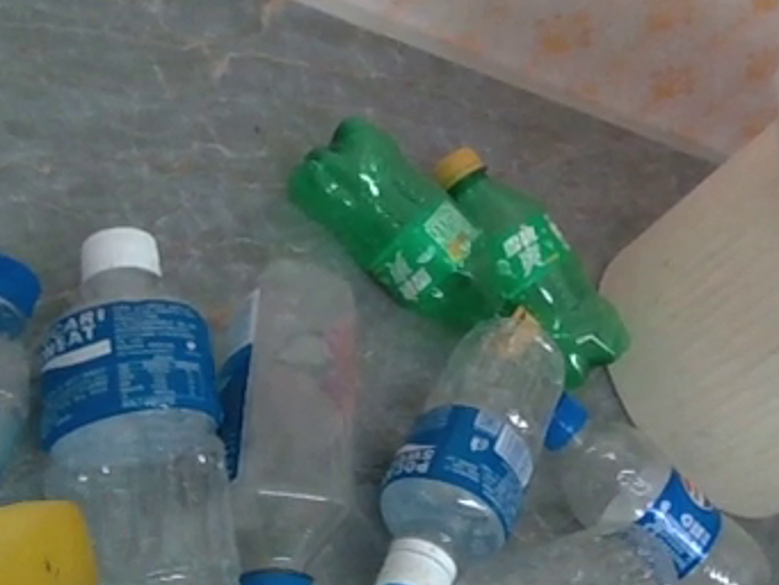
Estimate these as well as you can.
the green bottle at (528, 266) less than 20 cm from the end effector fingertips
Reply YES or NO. NO
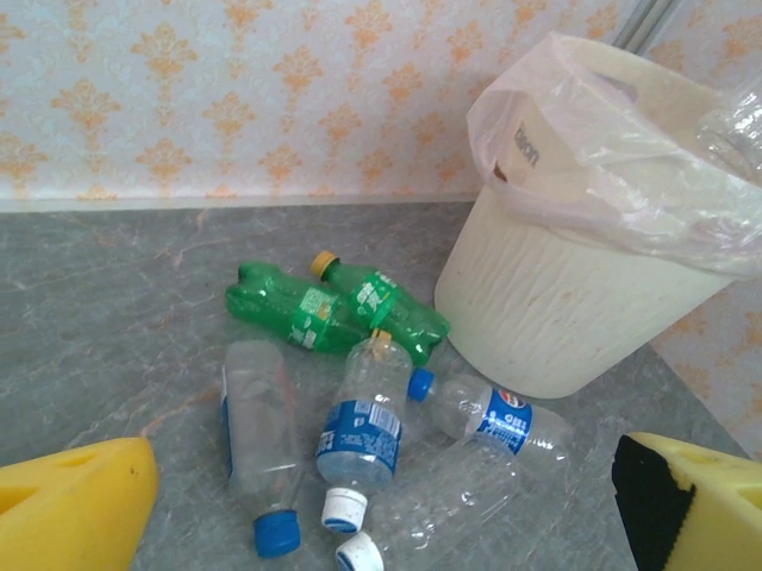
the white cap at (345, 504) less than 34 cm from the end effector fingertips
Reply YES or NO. YES
